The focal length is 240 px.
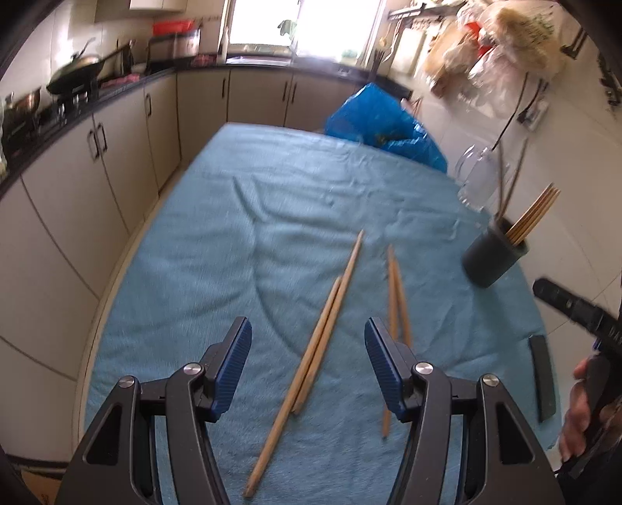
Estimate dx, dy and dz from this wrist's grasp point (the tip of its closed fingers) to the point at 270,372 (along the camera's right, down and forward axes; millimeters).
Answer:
(-32, 63, 58)

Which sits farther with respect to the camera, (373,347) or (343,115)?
(343,115)

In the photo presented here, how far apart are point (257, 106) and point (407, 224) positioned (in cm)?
129.7

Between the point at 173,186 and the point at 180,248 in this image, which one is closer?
the point at 180,248

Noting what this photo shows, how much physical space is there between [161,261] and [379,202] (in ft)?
1.10

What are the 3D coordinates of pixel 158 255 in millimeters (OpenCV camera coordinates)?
(-170, -5, 231)

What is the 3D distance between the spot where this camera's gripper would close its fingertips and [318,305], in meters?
0.11

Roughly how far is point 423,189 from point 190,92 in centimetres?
145.4

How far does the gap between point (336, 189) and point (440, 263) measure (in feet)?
0.67

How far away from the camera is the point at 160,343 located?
0.578 ft

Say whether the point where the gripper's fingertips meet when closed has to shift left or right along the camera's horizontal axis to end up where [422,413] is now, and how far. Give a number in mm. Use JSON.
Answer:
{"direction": "right", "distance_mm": 33}

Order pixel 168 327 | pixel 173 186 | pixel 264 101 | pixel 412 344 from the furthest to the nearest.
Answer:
pixel 173 186 > pixel 264 101 > pixel 412 344 > pixel 168 327

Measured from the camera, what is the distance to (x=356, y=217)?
34.3 centimetres

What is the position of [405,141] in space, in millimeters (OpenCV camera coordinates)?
(269, -328, 568)

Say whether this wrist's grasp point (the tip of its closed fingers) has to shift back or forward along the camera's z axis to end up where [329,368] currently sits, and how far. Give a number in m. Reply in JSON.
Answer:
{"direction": "forward", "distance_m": 0.071}

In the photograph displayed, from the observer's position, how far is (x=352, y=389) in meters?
0.19

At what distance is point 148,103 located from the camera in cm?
82.1

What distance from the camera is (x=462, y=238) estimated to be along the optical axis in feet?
1.26

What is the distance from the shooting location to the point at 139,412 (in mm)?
54

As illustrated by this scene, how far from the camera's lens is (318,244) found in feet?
0.96

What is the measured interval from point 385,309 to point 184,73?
5.273 ft

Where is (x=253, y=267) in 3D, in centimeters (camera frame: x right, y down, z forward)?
(-5.9, 0.9, 25.1)

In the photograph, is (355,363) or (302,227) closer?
(355,363)

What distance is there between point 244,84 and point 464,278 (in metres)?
1.44

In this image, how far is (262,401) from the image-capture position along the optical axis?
17.0 centimetres

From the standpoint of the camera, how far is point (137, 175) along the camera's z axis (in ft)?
3.12

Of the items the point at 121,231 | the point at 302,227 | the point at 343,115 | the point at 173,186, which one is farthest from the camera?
the point at 173,186
